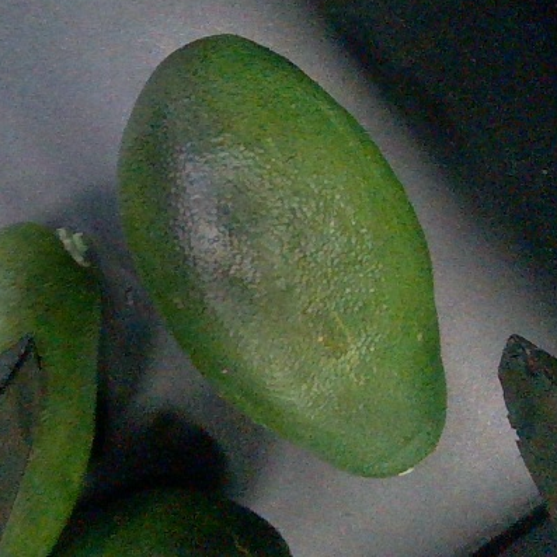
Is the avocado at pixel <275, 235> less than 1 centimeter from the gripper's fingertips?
No.
